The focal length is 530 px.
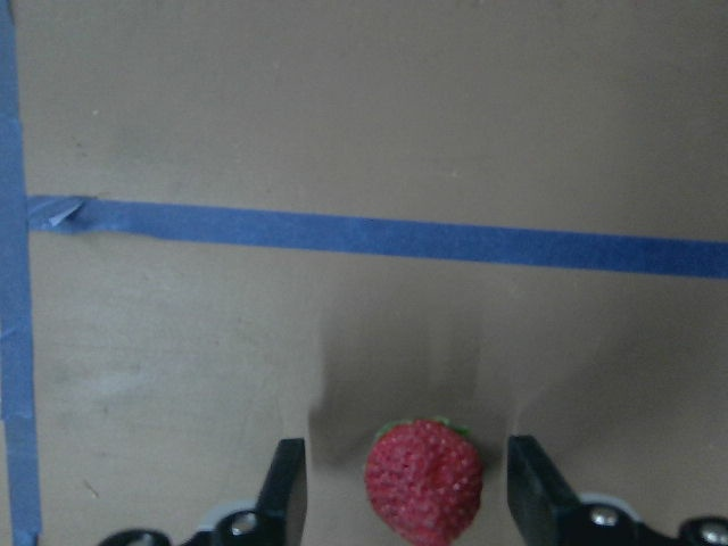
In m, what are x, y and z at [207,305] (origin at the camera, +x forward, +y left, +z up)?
(0.151, 0.045, -0.009)

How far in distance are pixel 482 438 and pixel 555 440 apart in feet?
0.07

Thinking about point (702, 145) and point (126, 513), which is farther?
point (126, 513)

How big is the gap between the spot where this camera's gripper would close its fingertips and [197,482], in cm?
6.4

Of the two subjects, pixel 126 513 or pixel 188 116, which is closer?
pixel 188 116

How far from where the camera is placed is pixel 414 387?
153mm

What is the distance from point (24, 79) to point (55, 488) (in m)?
0.12

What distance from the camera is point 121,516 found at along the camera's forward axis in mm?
164

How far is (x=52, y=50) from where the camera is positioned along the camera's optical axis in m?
0.14

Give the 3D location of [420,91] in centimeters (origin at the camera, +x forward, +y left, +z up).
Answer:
(13.8, -1.4, 4.8)

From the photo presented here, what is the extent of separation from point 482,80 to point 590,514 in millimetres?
105

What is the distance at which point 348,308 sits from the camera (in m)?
0.15

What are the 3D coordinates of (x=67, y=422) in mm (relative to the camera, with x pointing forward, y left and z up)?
(159, 90, -45)

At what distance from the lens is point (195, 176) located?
0.473 ft

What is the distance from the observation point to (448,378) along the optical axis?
152 mm

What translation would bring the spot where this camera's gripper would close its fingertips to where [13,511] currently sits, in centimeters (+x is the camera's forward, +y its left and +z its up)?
(0.5, 12.4, -1.7)

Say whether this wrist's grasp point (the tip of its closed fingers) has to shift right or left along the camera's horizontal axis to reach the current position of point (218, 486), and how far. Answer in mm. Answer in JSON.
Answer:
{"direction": "left", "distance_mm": 57}

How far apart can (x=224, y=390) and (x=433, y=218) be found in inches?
3.09

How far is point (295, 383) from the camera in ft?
0.51

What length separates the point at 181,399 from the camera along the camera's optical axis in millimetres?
156

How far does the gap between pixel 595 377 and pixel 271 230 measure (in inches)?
3.96

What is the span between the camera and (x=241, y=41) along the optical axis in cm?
13.8

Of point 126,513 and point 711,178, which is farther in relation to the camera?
point 126,513

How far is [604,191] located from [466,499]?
0.09m
